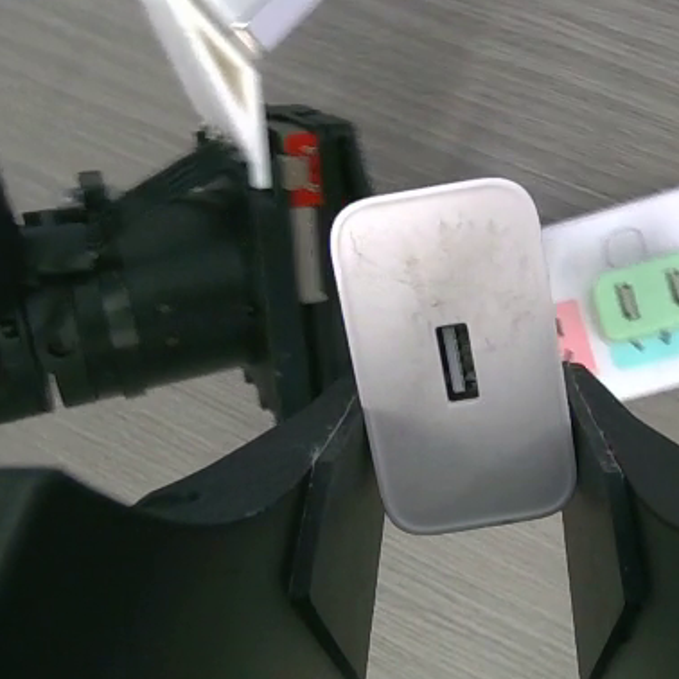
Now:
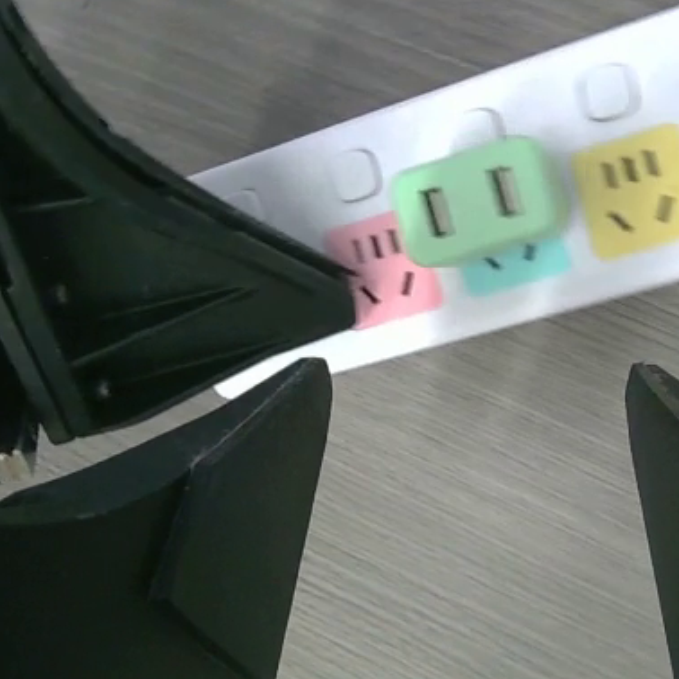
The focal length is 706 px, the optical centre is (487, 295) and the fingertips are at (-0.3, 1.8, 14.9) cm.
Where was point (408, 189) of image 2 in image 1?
[608, 283]
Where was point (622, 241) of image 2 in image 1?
out of view
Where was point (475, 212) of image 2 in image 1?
[655, 302]
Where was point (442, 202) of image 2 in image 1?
[630, 294]
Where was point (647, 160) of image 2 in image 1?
out of view
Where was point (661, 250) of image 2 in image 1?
out of view
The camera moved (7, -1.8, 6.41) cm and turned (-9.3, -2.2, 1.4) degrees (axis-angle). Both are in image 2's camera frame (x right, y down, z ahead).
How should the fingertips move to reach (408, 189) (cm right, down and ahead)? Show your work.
Same point in image 1: (608, 283)
Lens distortion: small
With the camera's turn undone = (608, 283) rotated by (9.3, 2.2, -1.4) degrees = (637, 163)
Parallax in x = 637 − 408 = 229 px
Pixels from centre = 637 − 487 = 150 px
Depth = (focal length × move right − pixels from centre × move ahead) ÷ parallax = (706 × 7 − 150 × 6.41) ÷ 229 = (4942 − 961.5) ÷ 229 = 3980.5 ÷ 229 = 17.4 cm
Right of the camera = (x − centre x) × depth ÷ focal length = (408 − 487) × 17.4 ÷ 706 = -1.9 cm
Down from the camera = (y − centre y) × depth ÷ focal length = (189 − 295) × 17.4 ÷ 706 = -2.6 cm
From the fingertips = (right, down, depth) − fingertips = (-1.9, -2.6, 17.4) − (-0.3, 1.8, 14.9) = (-1.6, -4.4, 2.5) cm
Would closing now pinch that exact spot? no
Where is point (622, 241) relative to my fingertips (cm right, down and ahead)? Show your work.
Same point in image 1: out of view, so can't triangulate
Depth by eye ≈ 21.1 cm
Right of the camera = (x − centre x) × depth ÷ focal length = (622 − 487) × 21.1 ÷ 706 = 4.0 cm
Down from the camera = (y − centre y) × depth ÷ focal length = (241 − 295) × 21.1 ÷ 706 = -1.6 cm
From the fingertips = (right, down, depth) − fingertips = (4.0, -1.6, 21.1) − (-0.3, 1.8, 14.9) = (4.3, -3.4, 6.2) cm
Would closing now pinch that exact spot? no
